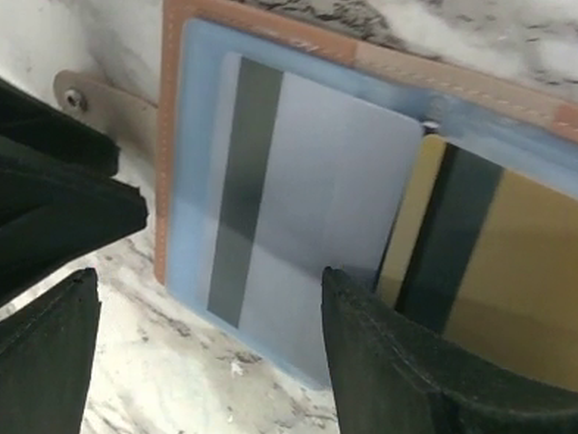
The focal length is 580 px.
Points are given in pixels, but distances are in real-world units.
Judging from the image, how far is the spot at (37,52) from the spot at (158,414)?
16.4 cm
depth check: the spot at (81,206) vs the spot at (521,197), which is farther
the spot at (81,206)
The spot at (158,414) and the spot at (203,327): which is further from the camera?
the spot at (158,414)
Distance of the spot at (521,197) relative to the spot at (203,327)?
13.2 cm
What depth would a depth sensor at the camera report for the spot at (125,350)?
25.4 cm
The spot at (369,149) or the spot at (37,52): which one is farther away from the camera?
the spot at (37,52)
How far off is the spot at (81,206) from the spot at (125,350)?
11.3 cm
